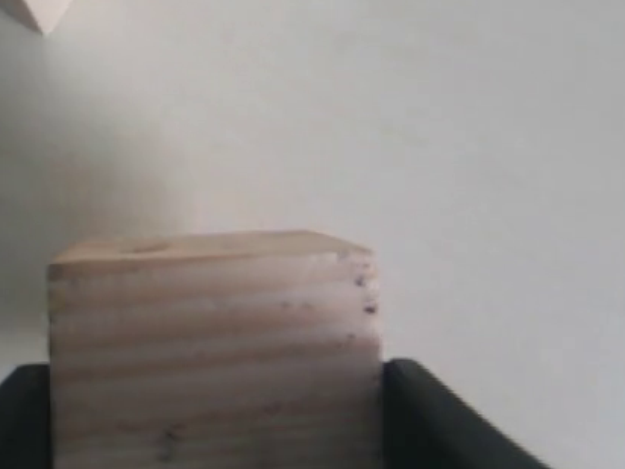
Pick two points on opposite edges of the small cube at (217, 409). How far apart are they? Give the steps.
Physical size ≈ 4.6 cm
Edge pixels: (53, 416), (377, 404)
Size in the image = √((377 − 53)² + (416 − 404)²) = 324 px
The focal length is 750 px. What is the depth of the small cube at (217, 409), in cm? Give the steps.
Depth = focal length × physical size ÷ size in the image = 750 × 4.6 ÷ 324 = 10.6 cm
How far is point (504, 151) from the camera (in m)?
0.194
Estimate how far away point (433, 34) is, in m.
0.191
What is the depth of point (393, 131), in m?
0.191
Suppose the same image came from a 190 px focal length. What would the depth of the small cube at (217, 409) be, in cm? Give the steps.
Depth = focal length × physical size ÷ size in the image = 190 × 4.6 ÷ 324 = 2.7 cm
